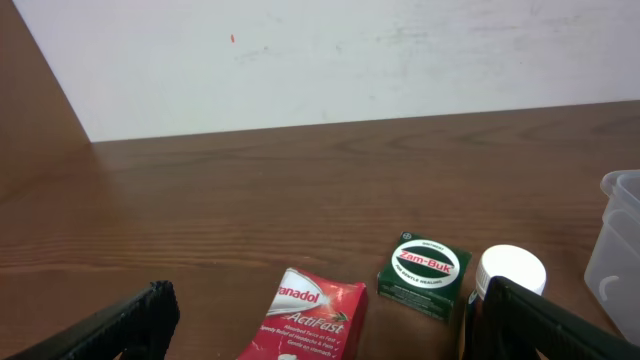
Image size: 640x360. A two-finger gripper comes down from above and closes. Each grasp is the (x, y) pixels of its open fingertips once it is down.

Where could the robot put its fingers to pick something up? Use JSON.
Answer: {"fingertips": [[382, 260], [475, 294]]}

